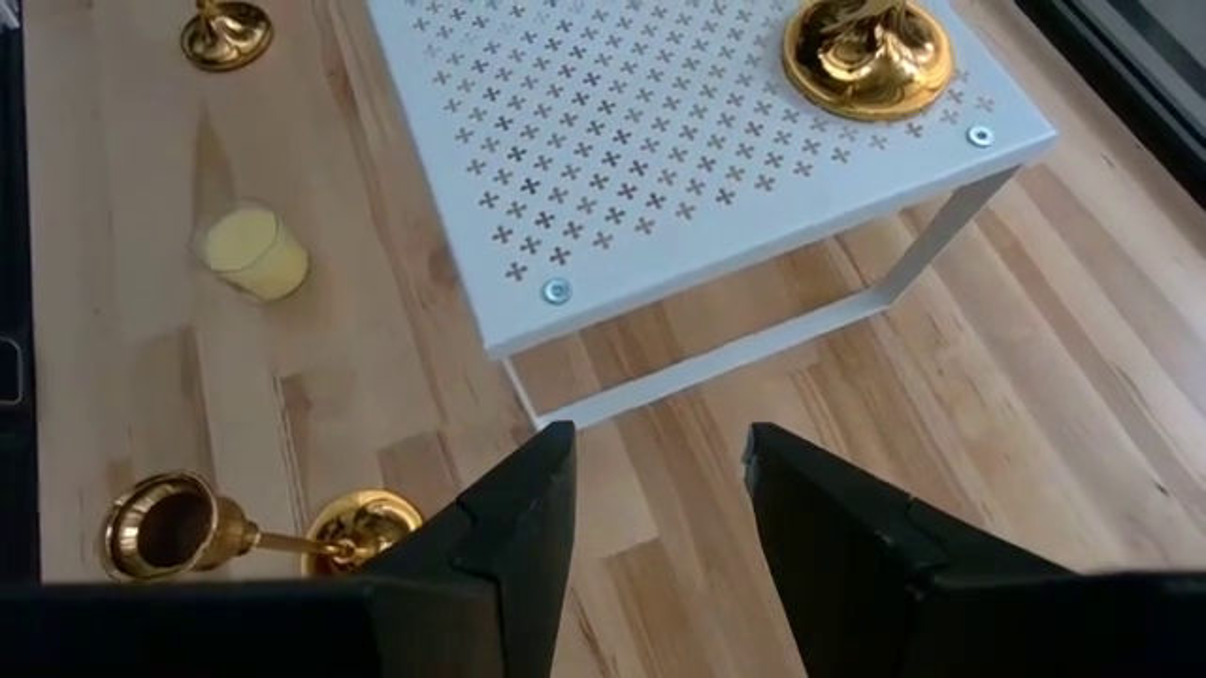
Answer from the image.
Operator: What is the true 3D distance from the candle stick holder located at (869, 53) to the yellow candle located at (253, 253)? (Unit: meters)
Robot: A string stretched from the candle stick holder located at (869, 53) to the yellow candle located at (253, 253) would measure 0.333m.
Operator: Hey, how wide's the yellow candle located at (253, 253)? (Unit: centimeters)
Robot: A grasp on the yellow candle located at (253, 253) requires a jaw opening of about 5.6cm.
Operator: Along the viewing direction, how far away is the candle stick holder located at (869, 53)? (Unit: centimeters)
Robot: The z-distance from the camera to the candle stick holder located at (869, 53) is 23.1cm.
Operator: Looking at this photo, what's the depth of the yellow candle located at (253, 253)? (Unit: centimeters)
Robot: Looking through the camera, the yellow candle located at (253, 253) is about 35.0cm away.
